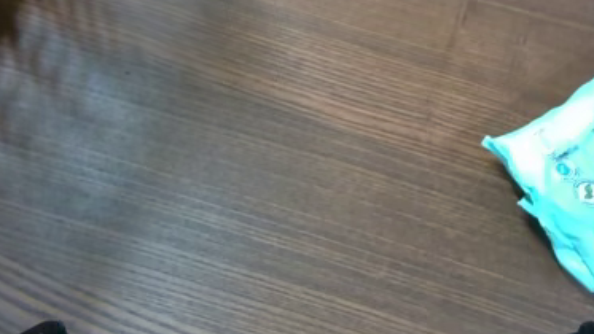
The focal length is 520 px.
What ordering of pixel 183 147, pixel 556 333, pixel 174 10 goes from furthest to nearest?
1. pixel 174 10
2. pixel 183 147
3. pixel 556 333

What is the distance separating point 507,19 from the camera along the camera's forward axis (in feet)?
0.959

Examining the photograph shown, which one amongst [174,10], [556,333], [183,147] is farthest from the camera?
[174,10]

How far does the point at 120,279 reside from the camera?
0.257m

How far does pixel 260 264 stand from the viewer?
256mm

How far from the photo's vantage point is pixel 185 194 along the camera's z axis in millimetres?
268

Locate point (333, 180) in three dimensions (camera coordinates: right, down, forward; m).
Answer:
(0.019, 0.007, 0.267)

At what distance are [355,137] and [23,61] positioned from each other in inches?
7.50

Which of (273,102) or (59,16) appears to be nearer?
(273,102)

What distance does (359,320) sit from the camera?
9.67 inches

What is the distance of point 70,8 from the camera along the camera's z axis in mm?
306

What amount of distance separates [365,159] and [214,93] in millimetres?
90

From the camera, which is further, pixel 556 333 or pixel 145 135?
pixel 145 135

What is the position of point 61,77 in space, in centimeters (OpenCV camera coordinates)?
(-13.0, -5.0, 29.2)

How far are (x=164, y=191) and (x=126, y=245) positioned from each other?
0.032 meters

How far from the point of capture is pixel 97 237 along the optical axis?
264 millimetres

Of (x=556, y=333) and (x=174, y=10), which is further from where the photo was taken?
(x=174, y=10)

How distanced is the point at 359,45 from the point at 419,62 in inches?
1.39

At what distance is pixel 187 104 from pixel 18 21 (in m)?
0.114

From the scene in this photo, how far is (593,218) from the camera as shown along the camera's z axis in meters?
0.227

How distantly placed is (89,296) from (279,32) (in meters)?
0.171

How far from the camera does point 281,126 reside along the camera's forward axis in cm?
27.8

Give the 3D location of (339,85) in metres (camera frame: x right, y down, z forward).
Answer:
(0.024, -0.045, 0.284)
